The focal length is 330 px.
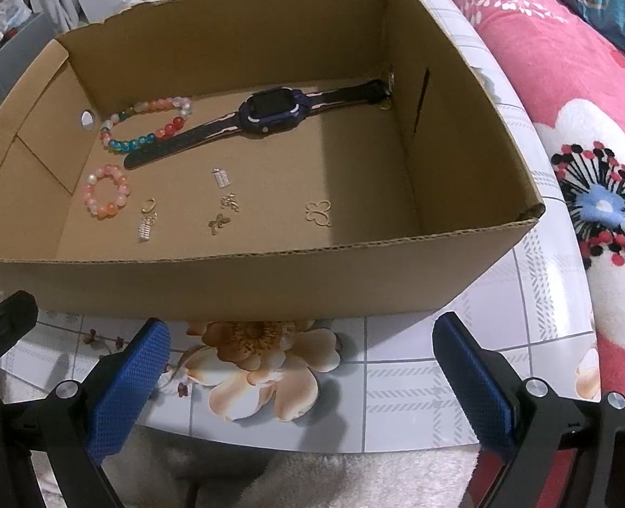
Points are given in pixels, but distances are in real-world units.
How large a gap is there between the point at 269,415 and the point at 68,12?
81.73 inches

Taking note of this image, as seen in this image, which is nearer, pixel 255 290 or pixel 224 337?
pixel 255 290

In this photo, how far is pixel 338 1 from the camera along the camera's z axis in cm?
19.7

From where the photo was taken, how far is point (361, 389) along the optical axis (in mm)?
174

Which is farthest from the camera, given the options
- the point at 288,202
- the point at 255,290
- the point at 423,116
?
the point at 288,202

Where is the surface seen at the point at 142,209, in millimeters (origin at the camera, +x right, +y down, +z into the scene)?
(-130, -32, 228)

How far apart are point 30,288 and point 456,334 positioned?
0.644 ft

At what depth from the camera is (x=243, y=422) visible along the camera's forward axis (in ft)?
0.56

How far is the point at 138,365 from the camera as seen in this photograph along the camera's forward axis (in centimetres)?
8.3

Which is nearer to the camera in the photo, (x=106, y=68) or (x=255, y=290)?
(x=255, y=290)

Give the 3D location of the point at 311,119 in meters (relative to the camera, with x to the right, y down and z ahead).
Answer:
(0.000, -0.107, 0.250)

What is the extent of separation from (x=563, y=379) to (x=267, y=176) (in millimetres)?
243

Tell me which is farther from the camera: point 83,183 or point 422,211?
point 83,183

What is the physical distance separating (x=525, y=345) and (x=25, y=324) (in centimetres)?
26.0

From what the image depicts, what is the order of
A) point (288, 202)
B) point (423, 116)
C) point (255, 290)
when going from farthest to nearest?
point (288, 202), point (423, 116), point (255, 290)

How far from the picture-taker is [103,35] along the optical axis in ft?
0.64

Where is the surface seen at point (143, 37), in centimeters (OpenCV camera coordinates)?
(-14.1, -17.9, 20.6)

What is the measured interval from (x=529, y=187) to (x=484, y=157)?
31mm

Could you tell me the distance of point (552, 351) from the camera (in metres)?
0.16

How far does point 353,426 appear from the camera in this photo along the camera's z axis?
16.6 centimetres

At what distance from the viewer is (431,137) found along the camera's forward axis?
0.17 m

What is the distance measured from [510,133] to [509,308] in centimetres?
12.2

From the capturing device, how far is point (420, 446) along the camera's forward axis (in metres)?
0.16
